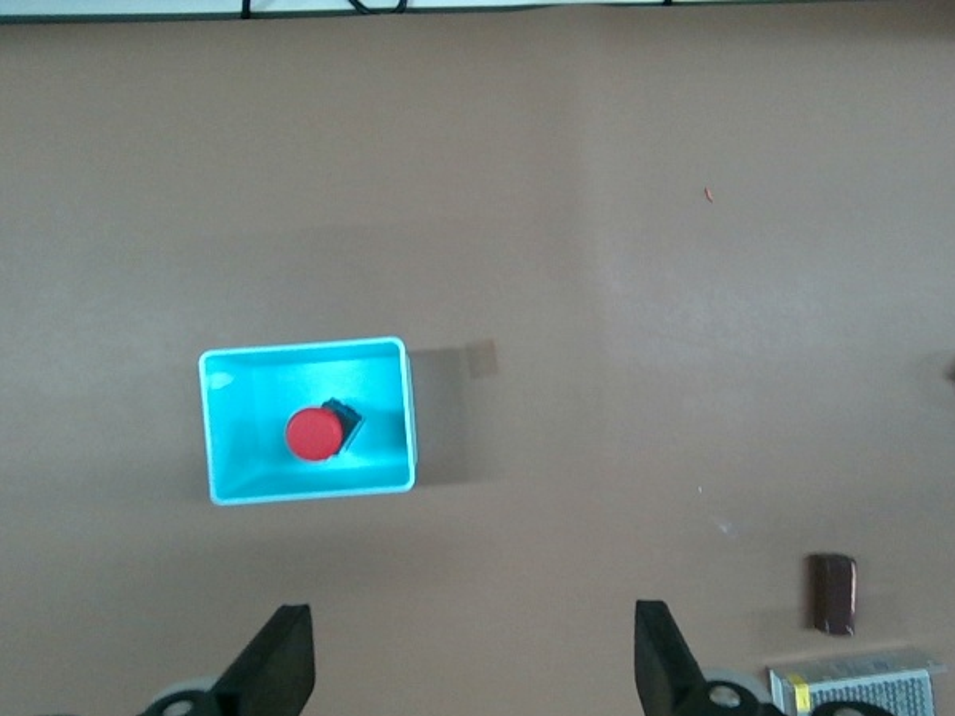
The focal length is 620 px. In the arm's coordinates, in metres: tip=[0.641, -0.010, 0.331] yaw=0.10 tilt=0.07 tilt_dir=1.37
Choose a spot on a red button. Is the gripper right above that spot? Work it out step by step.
Red button: pixel (313, 429)
Where the gripper would land: (495, 455)
Error right in the picture: about -0.125 m
Error up in the picture: about 0.030 m
Picture right, in the arm's axes = (cos(yaw), sin(yaw)) = (cos(0.10), sin(0.10)) = (0.995, 0.100)
Picture up, in the arm's axes = (-sin(yaw), cos(yaw)) = (-0.100, 0.995)
Move = error right * picture right + error up * picture up = -0.125 * (0.995, 0.100) + 0.030 * (-0.100, 0.995) = (-0.127, 0.017) m
New position = tip + move = (0.641, -0.010) + (-0.127, 0.017) = (0.514, 0.007) m
Length of the move = sqrt((-0.127)^2 + 0.017^2) = 0.128 m
Lined up (within 0.02 m)? 0.128 >= 0.02, so no
